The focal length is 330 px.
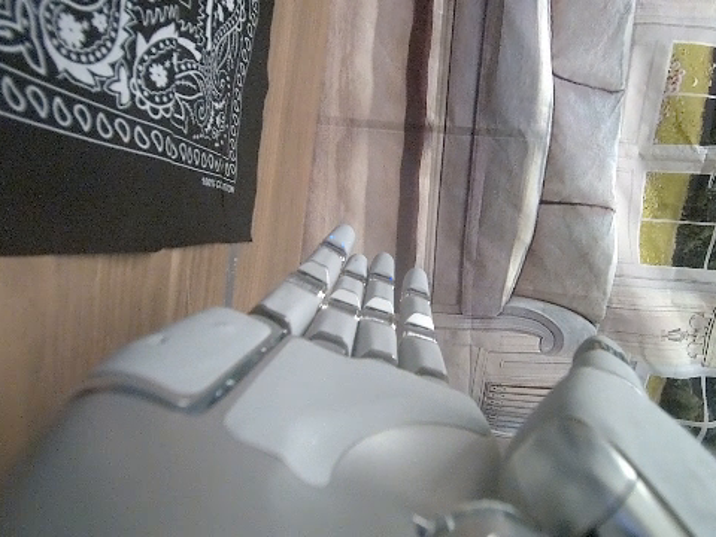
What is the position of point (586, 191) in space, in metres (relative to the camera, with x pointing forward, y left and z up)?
(0.510, -0.384, 0.120)

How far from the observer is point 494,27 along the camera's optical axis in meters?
0.506

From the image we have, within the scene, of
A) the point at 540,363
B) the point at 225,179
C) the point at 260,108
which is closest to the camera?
the point at 225,179

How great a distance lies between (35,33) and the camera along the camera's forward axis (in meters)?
0.147

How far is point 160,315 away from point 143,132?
0.350 ft

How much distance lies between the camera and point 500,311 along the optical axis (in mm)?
565

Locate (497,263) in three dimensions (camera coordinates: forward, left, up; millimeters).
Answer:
(557, -248, 9)

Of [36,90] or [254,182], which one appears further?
[254,182]

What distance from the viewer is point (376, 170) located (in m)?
0.572

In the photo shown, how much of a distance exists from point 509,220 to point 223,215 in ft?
1.457

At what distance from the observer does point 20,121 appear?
0.144m

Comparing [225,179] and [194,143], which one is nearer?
[194,143]

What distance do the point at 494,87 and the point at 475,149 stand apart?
0.092 metres

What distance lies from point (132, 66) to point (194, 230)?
4.04 inches

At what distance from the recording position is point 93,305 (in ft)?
0.621

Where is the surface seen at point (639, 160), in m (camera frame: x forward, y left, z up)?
(0.529, -0.499, 0.178)

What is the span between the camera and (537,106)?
50.3 centimetres

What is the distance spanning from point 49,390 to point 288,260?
1.176ft

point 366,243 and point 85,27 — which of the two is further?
point 366,243

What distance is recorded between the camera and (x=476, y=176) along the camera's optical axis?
1.786ft

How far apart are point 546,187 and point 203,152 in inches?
19.58

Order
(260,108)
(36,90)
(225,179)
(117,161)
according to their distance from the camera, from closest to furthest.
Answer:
(36,90)
(117,161)
(225,179)
(260,108)

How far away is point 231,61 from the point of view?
0.284m
